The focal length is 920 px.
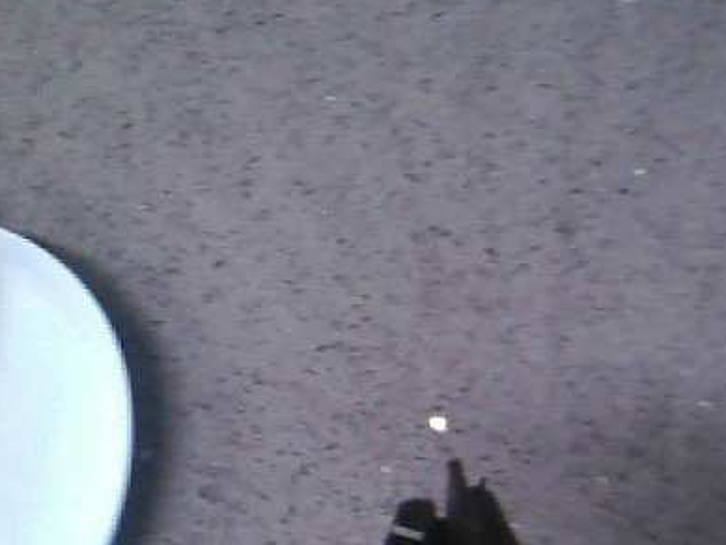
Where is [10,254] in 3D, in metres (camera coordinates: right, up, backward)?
(-0.118, 0.006, -0.323)

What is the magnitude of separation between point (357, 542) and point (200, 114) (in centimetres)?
17.2

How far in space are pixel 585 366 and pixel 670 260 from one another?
48 mm

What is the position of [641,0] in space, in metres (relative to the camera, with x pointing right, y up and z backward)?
(0.106, 0.103, -0.349)

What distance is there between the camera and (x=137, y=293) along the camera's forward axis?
1.079 feet

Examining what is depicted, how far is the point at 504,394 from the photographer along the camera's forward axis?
0.29 meters

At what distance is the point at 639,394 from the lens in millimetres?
285

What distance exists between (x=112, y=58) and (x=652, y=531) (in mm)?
267

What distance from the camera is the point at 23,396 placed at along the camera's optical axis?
315 millimetres

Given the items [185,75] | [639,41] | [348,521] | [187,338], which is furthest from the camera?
[185,75]

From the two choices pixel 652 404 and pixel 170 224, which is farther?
pixel 170 224

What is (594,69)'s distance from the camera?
0.34 metres

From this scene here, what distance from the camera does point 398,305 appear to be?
12.24 inches

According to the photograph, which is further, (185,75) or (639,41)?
(185,75)

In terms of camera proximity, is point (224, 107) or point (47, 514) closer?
point (47, 514)

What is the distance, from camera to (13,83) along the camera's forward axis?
0.38 meters

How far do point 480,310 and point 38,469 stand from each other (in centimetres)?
15.2

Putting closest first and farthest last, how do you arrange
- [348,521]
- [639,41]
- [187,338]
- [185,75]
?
1. [348,521]
2. [187,338]
3. [639,41]
4. [185,75]

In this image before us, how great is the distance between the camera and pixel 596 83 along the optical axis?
337 millimetres

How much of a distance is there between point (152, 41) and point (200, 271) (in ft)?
0.34

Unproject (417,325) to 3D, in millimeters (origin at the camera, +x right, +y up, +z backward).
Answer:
(18, -18, -307)

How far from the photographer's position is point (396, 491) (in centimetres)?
28.4

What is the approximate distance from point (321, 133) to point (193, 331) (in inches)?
3.44
